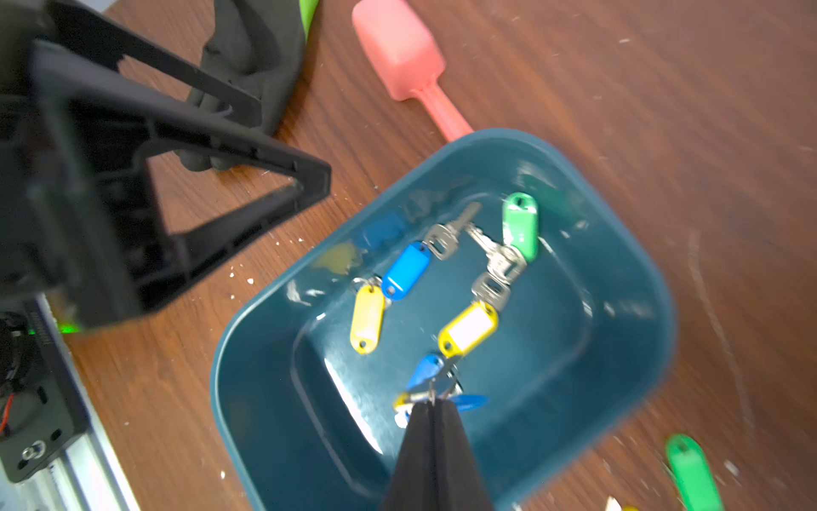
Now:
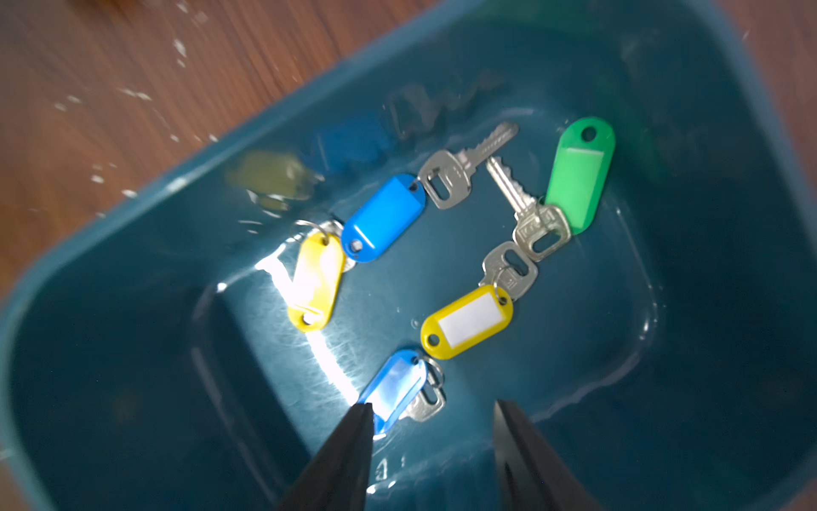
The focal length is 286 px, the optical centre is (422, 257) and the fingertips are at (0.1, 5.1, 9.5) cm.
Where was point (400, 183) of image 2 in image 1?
[413, 248]
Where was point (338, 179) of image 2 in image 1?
[377, 251]
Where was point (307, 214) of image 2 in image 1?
[359, 275]
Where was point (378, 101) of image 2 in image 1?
[397, 205]
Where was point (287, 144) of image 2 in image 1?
[350, 237]
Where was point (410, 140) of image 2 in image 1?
[417, 221]
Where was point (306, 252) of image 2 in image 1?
[360, 299]
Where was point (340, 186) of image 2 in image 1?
[378, 255]
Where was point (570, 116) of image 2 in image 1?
[507, 192]
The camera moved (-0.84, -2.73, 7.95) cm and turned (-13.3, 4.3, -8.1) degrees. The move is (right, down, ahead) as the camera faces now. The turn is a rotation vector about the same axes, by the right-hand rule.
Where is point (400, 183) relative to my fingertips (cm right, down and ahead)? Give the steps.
Match in image 1: (413, 248)
Lens distortion: small
Without the rotation = (413, 248) rotated by (13.3, -4.3, 8.1) degrees = (397, 177)
Shift in y = 177 − 183 = -6 px, too small to triangulate
Depth ≈ 14.0 cm
Right of the camera ≈ -1.1 cm
Down from the camera ≈ -3.4 cm
From the fingertips = (right, down, depth) − fingertips = (-1.1, -3.4, 14.0) − (0.1, 5.1, 9.5) = (-1.2, -8.5, 4.5) cm
Between the fingers? no
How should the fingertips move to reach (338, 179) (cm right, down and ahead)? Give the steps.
Match in image 1: (377, 251)
Lens distortion: small
Without the rotation = (377, 251) rotated by (13.3, -4.3, 8.1) degrees = (359, 174)
Shift in x = 359 − 338 = 21 px
Pixels from centre = 359 − 422 = -63 px
Depth = (focal length × move right − pixels from centre × move ahead) / shift = (286 × (-0.84) − (-63) × 7.95) / 21 = (-240.24 − (-500.85)) / 21 = 260.61 / 21 = 12.4 cm
Right of the camera ≈ -3.6 cm
Down from the camera ≈ -3.2 cm
From the fingertips = (right, down, depth) − fingertips = (-3.6, -3.2, 12.4) − (0.1, 5.1, 9.5) = (-3.7, -8.3, 2.9) cm
Between the fingers? no
